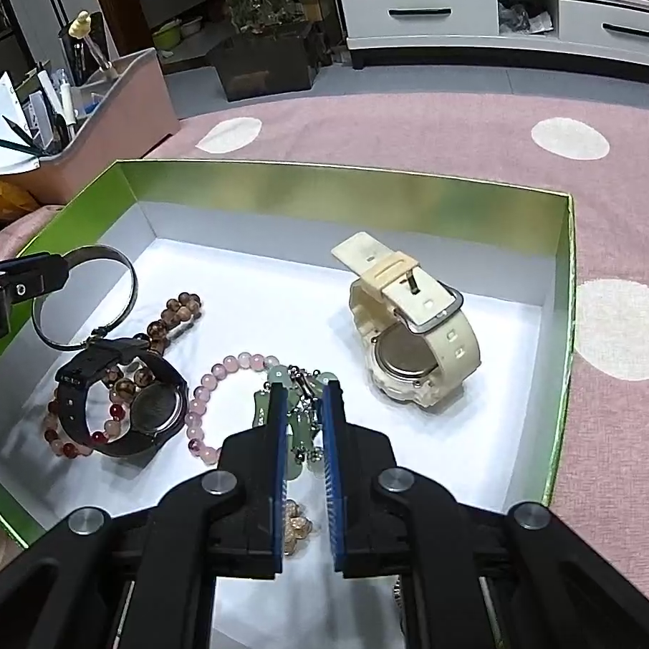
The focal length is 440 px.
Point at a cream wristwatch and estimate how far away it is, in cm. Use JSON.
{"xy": [415, 330], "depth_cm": 15.1}
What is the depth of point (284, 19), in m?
1.651
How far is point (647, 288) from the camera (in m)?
0.200
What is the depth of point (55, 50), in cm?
224.7
